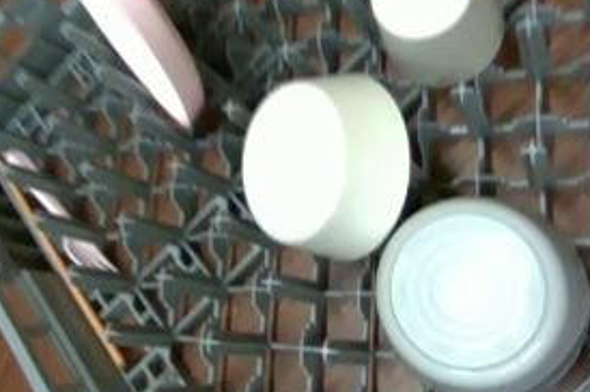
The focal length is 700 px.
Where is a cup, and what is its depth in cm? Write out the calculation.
Location: (324, 158)
Opposite edges: (327, 78), (327, 257)
Apparent size = 257 - 78 = 179 px
Real size ~ 10.6 cm
Distance from the camera = focal length * real size / apparent size = 700 * 10.6 / 179 = 41.5 cm
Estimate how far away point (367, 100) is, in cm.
41.2
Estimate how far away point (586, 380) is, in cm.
37.5
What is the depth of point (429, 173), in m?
0.481
